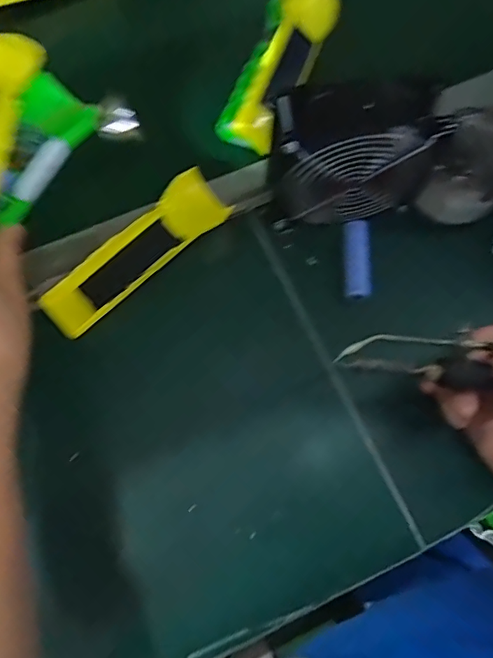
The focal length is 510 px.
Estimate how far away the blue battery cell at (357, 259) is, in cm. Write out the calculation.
Edges: (356, 220), (358, 298)
Real size ≈ 6.4 cm
Size in the image = sqrt((358 - 356)^2 + (298 - 220)^2) = 78 px
Depth = focal length * real size / size in the image = 510 * 6.4 / 78 = 41.8 cm
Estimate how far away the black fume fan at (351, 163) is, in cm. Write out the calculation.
Edges: (273, 123), (458, 123)
Real size ≈ 13.6 cm
Size in the image = 458 - 273 = 185 px
Depth = focal length * real size / size in the image = 510 * 13.6 / 185 = 37.5 cm
